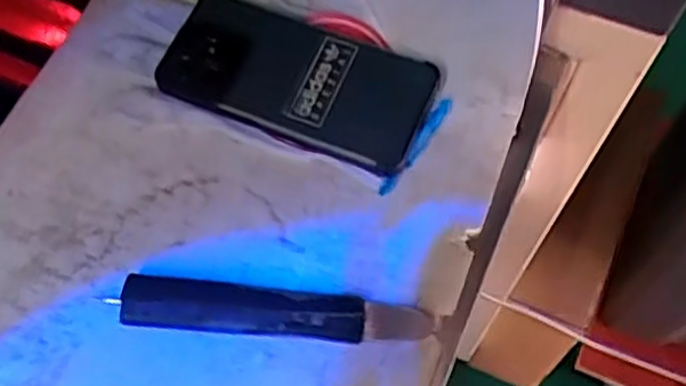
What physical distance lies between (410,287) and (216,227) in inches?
4.57

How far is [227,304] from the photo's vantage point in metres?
0.41

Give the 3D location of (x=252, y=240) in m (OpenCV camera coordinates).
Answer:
(-0.052, 0.027, 0.441)

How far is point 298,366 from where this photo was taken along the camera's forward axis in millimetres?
409

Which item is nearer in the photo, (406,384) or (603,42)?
(406,384)

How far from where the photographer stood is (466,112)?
1.579ft

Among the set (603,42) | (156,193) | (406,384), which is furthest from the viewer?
(603,42)

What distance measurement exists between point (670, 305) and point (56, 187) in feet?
2.56

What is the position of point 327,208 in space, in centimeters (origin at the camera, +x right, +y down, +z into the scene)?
(-0.9, 0.9, 45.1)

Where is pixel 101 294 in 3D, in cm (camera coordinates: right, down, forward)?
(-13.4, 5.6, 42.0)

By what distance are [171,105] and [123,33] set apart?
64 millimetres

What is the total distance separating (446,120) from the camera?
48.0 cm

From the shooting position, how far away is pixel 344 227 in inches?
17.54

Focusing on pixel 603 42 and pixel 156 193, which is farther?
pixel 603 42

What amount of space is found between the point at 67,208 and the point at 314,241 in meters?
0.14

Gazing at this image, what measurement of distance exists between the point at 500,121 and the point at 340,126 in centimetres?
10.1

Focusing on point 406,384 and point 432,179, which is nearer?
point 406,384

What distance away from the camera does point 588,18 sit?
0.50 meters

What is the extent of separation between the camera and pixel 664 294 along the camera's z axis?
94.4 centimetres

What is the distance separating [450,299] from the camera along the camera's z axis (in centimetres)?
43.6

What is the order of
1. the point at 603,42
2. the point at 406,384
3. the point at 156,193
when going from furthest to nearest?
the point at 603,42 > the point at 156,193 > the point at 406,384

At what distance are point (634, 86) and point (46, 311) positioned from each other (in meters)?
0.40

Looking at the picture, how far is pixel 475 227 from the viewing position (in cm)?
46.0
